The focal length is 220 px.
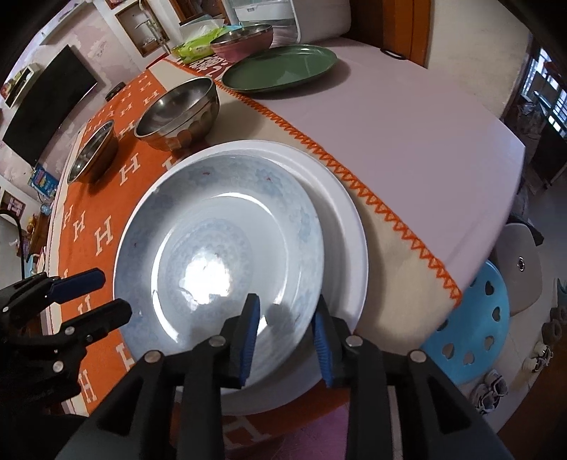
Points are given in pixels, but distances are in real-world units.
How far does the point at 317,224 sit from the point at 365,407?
0.090 metres

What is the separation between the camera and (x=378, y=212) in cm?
15.0

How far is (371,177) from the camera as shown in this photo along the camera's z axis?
16.2cm

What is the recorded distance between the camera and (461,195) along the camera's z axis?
0.139m

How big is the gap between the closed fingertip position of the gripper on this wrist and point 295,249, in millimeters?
33

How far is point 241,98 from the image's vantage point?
0.791ft

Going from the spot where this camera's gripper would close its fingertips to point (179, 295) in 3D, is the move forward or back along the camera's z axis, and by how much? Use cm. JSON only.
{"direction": "forward", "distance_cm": 2.4}

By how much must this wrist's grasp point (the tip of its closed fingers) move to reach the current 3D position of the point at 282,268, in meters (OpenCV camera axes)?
(-0.002, -0.021, 0.007)

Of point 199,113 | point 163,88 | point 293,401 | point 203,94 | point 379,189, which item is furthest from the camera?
point 163,88

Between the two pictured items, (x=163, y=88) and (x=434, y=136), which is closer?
(x=434, y=136)

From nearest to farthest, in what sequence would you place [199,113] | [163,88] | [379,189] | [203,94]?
[379,189], [199,113], [203,94], [163,88]

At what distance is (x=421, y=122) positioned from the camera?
0.569 ft

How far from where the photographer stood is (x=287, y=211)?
138 millimetres

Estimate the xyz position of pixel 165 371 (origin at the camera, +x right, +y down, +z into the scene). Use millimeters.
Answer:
(-43, 46, 59)

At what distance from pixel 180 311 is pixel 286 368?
0.303 ft

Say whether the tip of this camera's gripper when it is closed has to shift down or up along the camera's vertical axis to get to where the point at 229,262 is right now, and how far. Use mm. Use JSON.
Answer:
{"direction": "up", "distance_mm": 23}

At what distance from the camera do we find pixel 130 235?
0.524 ft

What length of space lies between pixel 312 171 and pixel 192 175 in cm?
9.9

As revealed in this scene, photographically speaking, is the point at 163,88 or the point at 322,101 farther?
the point at 163,88

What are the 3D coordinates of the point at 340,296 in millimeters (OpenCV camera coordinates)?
(32, 30, 119)

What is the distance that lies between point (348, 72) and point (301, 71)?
0.067m

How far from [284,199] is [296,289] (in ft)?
0.191

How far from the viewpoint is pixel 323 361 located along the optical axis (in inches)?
3.07

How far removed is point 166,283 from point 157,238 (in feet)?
0.143

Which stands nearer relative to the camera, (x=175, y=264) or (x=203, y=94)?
(x=175, y=264)

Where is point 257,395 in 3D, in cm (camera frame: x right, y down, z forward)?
(-1.6, 9.1, 10.5)

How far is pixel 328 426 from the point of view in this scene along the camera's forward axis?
0.107 metres
